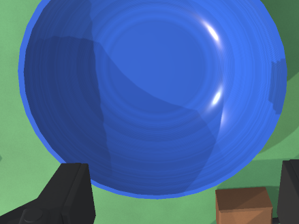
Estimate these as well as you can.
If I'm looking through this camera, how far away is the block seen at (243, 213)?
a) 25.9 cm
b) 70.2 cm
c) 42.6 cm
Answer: a
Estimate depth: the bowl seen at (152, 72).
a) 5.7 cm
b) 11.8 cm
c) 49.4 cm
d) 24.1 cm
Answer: d
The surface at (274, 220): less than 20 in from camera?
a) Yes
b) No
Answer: a
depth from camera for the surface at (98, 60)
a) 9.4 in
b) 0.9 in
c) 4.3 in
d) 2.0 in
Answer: a
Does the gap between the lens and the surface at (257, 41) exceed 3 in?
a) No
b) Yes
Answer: b
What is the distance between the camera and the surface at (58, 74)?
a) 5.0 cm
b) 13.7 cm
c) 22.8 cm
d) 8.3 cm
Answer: c
